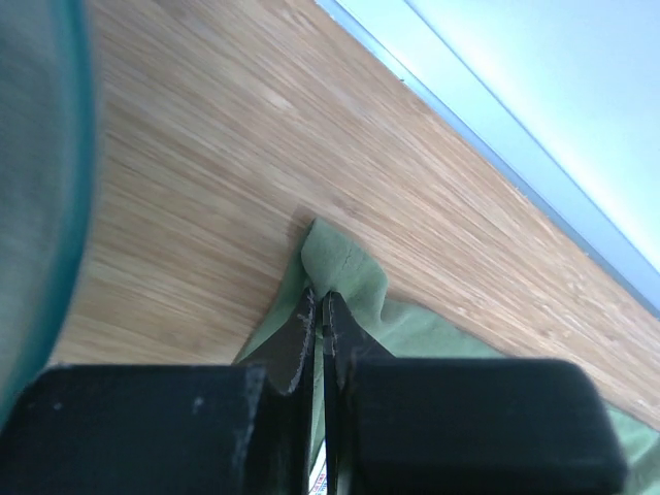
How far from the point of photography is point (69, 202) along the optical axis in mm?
114

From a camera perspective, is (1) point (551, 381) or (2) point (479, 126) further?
(2) point (479, 126)

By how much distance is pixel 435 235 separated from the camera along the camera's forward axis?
0.582 feet

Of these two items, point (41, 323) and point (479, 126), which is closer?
point (41, 323)

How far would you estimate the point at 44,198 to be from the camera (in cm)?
11.1

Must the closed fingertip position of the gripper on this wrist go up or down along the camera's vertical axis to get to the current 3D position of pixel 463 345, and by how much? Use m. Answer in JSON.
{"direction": "down", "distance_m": 0.029}

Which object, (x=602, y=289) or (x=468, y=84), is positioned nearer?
(x=468, y=84)

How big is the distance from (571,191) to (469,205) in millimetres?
77

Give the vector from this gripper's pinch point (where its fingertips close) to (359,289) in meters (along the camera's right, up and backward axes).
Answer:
(0.015, 0.002, -0.013)

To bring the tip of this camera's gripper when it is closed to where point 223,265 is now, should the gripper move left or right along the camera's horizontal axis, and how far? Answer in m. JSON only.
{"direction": "left", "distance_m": 0.033}

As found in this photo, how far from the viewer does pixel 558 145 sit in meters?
0.20

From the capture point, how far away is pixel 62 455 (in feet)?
0.10

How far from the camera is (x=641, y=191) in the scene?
23.2 cm

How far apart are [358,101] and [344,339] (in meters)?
0.09

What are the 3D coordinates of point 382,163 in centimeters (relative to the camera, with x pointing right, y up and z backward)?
(2.0, 3.4, -15.8)

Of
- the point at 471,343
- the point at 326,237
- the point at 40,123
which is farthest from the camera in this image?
the point at 471,343

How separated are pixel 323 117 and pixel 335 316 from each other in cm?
7.2

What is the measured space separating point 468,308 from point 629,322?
0.506 feet

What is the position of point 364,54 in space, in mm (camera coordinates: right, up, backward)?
(12, 72, -148)

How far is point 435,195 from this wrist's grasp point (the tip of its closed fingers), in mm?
68

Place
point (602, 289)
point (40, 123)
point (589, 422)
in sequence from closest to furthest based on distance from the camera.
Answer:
point (589, 422) → point (40, 123) → point (602, 289)

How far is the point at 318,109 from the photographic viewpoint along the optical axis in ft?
0.47

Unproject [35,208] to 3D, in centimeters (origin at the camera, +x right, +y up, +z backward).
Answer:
(-8.2, 1.1, -11.1)

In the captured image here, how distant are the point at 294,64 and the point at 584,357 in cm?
24.3

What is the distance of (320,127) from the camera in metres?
0.14

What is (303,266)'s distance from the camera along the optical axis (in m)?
0.15

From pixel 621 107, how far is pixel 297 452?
0.22 metres
